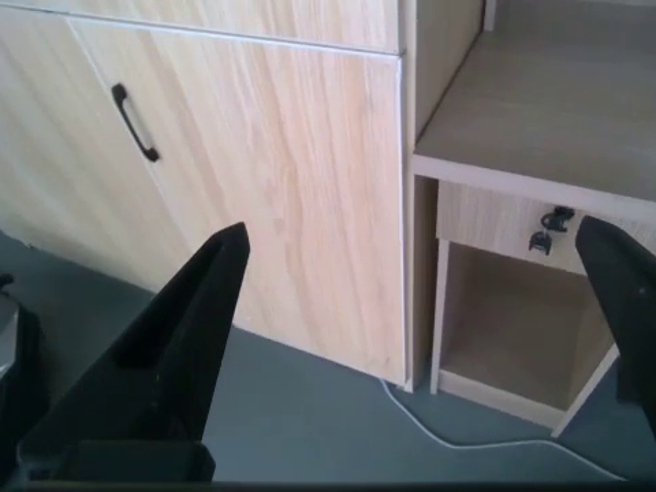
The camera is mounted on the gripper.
### I want to know how far the open cubby near x=520, y=328 is from the camera.
about 0.948 metres

### Say how far point x=351, y=380 is from the open cubby near x=520, y=328.
about 0.401 metres

### Compared with point x=597, y=428, is point x=156, y=101 farther from the camera? Write 1 for yes and 0 for no.
0

### Please tell me the depth of point x=339, y=246 as seen from the camera.
about 0.688 metres

### What's the distance to point x=332, y=51 from the camera position?
about 0.457 metres

### How far off is point x=351, y=380 from whoever took this picture?
about 1.044 metres

### Estimate how far from the lens point x=278, y=21 is.
about 0.461 metres

